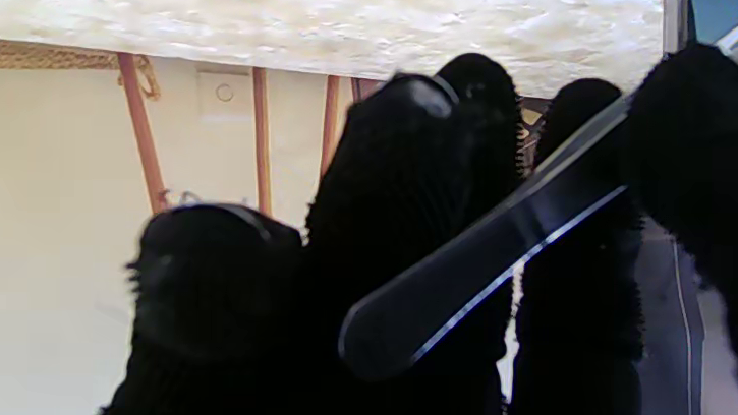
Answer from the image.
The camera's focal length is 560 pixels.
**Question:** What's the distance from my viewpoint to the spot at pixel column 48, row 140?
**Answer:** around 40.6 cm

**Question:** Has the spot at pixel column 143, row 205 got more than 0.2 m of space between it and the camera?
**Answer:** yes

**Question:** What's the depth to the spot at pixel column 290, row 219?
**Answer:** around 49.7 cm

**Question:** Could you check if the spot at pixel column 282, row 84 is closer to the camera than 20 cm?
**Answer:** no

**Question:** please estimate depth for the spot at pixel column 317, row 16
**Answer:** around 33.5 cm

